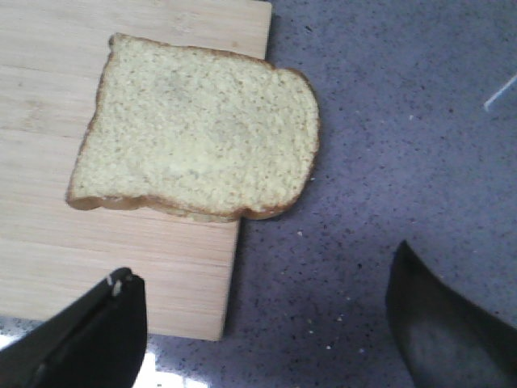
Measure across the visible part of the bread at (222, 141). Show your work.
Actual span ≈ 13.9 cm
Opposite edges: (91, 120), (313, 156)
Span in pixels = √((313 − 91)² + (156 − 120)²) = 225 px
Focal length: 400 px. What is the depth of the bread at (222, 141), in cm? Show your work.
Depth = focal length × actual span ÷ span in pixels = 400 × 13.9 ÷ 225 = 24.7 cm
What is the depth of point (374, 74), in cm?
31.1
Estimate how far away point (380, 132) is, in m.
0.29
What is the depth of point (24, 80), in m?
0.27
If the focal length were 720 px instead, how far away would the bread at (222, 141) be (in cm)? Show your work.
Depth = focal length × actual span ÷ span in pixels = 720 × 13.9 ÷ 225 = 44.5 cm
